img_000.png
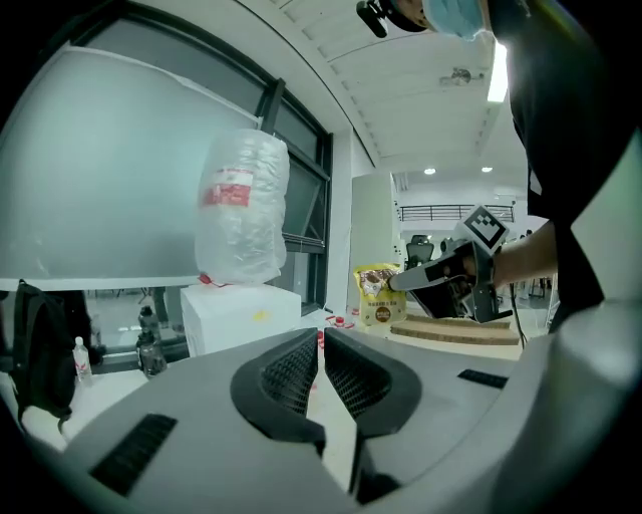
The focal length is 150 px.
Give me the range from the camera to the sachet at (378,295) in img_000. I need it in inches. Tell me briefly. Roughly 8.4 inches from the viewpoint.
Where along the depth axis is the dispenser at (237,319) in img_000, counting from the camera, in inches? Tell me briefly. 11.9 inches or so.
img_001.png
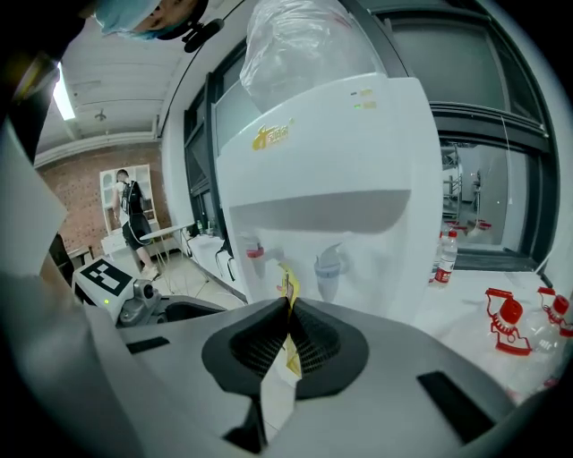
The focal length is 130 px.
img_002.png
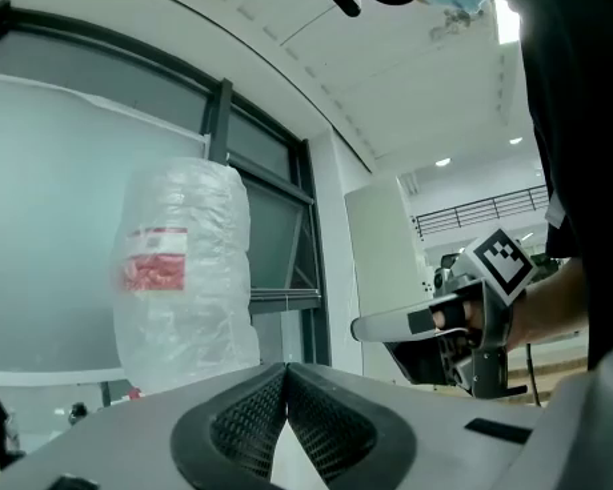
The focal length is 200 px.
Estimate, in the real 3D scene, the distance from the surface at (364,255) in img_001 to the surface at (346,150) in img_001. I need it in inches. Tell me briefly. approx 4.6 inches
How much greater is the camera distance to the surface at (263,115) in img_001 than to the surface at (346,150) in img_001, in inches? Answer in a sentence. The gap is 1.4 inches.
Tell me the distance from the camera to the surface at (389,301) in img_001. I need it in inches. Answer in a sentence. Its depth is about 5.2 inches.
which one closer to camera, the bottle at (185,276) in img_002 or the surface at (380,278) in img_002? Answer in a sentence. The closer one is the bottle at (185,276) in img_002.
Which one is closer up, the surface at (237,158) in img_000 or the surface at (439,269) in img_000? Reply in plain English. The surface at (439,269) in img_000, by the look of it.
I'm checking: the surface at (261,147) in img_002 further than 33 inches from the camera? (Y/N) Y
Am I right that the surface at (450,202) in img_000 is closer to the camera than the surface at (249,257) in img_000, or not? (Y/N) N
